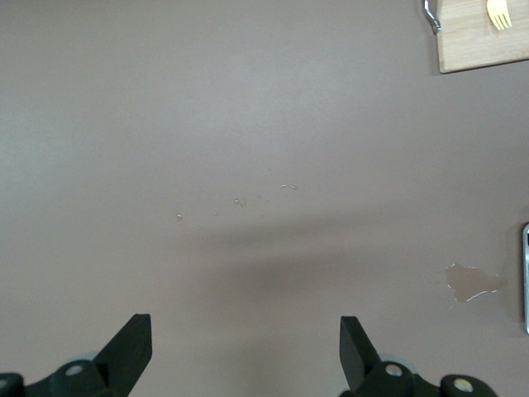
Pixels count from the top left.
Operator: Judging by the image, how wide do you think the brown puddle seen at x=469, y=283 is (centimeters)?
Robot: About 5 cm.
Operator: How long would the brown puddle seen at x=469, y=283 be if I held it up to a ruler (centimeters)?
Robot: Somewhere around 9 cm.
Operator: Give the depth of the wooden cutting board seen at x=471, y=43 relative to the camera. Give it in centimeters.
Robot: It's roughly 48 cm from the lens.
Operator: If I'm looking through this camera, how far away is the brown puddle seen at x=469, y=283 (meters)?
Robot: 0.54 m or so.
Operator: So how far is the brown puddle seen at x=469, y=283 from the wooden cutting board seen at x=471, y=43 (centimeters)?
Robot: Around 39 cm.
